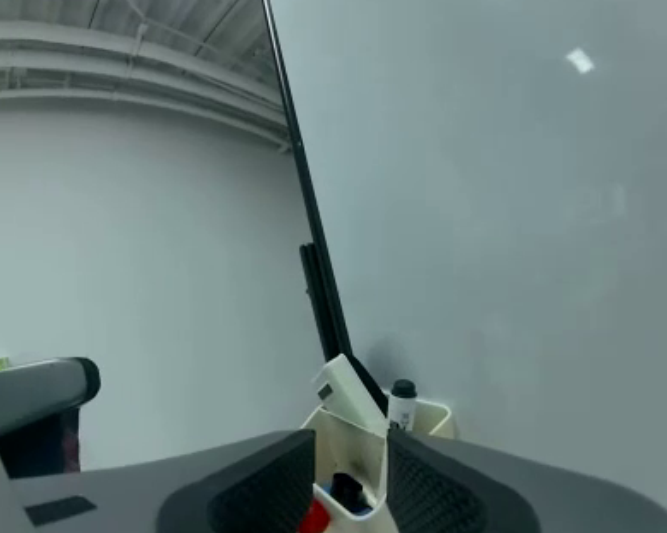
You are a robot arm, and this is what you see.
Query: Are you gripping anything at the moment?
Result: No, there is nothing clearly held between my gripper's fingers, which are open in front of a cream holder.
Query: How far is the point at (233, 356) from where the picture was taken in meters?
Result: 1.51
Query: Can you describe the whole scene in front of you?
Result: My two dark, textured gripper fingers are at the bottom of the view, with a cream holder between and behind them containing a black-capped white marker, a white block-like item and some red and dark items. A large, glossy pale panel with a dark edge fills the right side. On the left are a plain pale wall, part of a grey object with a black end, and white pipes running along the ceiling.
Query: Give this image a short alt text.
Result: Wrist-camera view of two dark gripper fingers in front of a cream holder with a marker in it, beside a large whiteboard-like panel.
